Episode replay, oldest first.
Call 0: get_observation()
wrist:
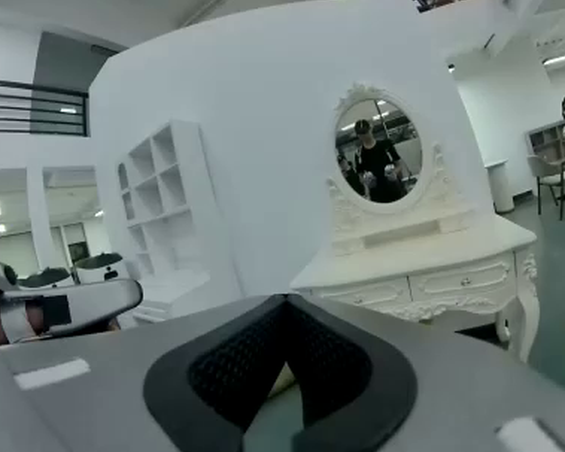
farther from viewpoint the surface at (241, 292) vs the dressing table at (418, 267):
the surface at (241, 292)
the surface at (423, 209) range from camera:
101.1cm
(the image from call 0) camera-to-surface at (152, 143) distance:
145.2cm
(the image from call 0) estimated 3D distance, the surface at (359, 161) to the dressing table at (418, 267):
64.9cm
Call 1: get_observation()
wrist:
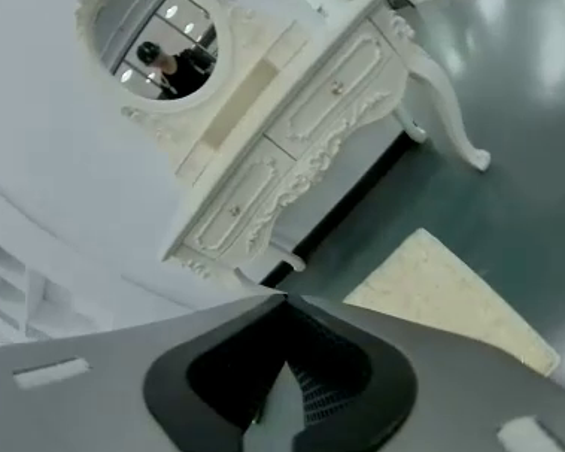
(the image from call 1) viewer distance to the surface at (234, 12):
57.8cm
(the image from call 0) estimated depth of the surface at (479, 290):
64.7cm
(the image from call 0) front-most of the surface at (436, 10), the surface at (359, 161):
the surface at (359, 161)
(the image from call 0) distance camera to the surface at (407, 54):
85.0cm
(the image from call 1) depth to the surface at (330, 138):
53.5cm
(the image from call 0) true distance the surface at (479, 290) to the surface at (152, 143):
200.9cm
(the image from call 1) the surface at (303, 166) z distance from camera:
57.2cm
